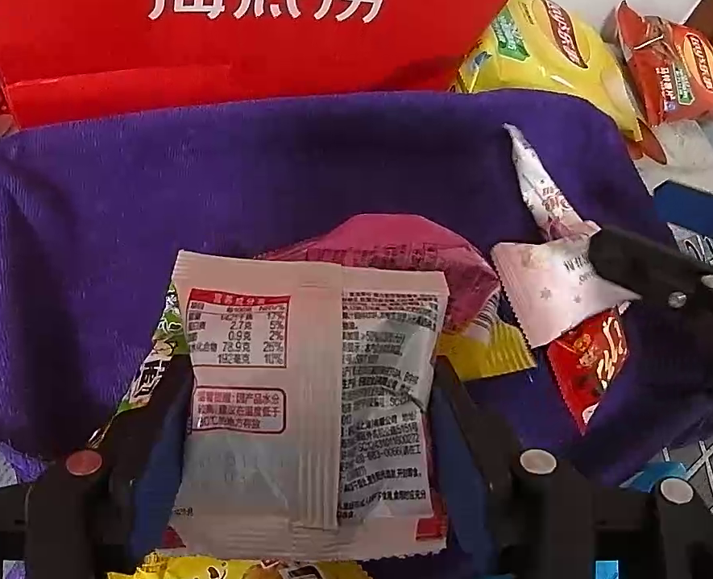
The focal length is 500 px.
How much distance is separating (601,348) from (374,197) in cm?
13.1

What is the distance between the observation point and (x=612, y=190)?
0.272 m

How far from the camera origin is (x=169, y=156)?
194 millimetres

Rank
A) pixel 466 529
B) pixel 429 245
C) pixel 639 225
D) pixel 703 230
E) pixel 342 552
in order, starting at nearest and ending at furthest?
pixel 466 529 → pixel 342 552 → pixel 429 245 → pixel 703 230 → pixel 639 225

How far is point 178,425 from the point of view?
92 mm

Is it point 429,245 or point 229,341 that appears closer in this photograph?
point 229,341

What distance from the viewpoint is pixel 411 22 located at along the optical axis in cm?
19.5

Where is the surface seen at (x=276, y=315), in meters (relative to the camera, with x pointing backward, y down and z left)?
(-0.108, 0.006, 0.017)

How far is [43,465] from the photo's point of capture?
0.123 m

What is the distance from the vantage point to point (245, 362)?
0.340 ft

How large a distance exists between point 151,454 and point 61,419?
9.5cm

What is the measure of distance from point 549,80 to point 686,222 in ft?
0.476

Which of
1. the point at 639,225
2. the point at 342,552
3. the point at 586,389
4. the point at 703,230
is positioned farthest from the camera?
the point at 639,225

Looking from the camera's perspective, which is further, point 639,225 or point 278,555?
point 639,225

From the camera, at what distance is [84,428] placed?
15.4 centimetres

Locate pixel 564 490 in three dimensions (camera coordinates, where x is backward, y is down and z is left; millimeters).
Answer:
(-71, 33, -34)

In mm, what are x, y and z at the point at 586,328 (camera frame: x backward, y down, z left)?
(-212, 20, -106)

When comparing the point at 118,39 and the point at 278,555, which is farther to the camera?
the point at 118,39

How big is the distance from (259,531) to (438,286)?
7.1 cm

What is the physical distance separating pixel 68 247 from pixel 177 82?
0.083 metres

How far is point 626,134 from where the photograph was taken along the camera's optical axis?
33.6 centimetres

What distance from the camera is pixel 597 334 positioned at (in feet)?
0.697

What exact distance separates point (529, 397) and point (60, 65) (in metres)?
0.250
